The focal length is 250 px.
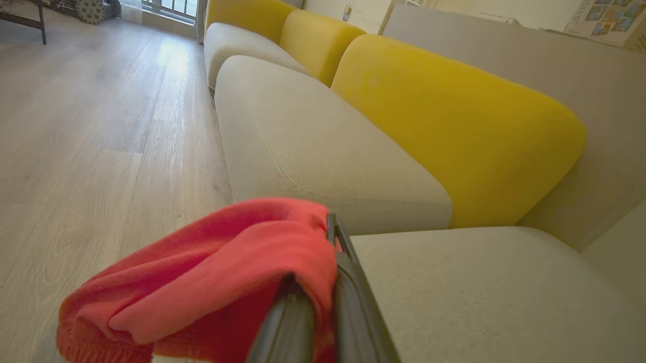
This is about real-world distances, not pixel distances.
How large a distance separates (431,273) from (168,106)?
142.2 cm

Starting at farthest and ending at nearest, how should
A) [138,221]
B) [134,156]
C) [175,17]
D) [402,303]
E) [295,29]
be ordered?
1. [175,17]
2. [295,29]
3. [134,156]
4. [138,221]
5. [402,303]

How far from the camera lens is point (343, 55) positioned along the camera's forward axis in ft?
4.545

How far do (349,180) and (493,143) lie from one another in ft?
1.483

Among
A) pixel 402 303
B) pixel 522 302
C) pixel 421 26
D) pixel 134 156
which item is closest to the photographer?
pixel 402 303

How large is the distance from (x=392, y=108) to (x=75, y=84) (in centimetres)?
146.9

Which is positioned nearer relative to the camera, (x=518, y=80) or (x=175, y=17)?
(x=518, y=80)

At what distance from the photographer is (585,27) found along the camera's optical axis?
0.870 meters

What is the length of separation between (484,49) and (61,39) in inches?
95.77

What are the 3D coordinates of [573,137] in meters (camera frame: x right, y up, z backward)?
(0.644, 0.109, -0.616)

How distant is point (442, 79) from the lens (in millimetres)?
843

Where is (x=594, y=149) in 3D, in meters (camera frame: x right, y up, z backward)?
(0.797, 0.090, -0.697)

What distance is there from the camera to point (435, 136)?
831mm

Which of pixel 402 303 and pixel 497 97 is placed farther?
pixel 497 97

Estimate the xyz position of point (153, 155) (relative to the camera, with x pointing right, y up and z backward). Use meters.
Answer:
(-0.628, 0.092, -0.925)

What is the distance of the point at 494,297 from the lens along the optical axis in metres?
0.351

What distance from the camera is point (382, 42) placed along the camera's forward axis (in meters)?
1.172

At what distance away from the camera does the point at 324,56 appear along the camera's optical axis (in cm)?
150.2

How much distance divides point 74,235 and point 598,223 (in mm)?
1390

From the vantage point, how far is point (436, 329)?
0.883 ft

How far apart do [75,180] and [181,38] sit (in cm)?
255.5

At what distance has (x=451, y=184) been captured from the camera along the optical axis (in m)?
0.756

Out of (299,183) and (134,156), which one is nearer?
(299,183)
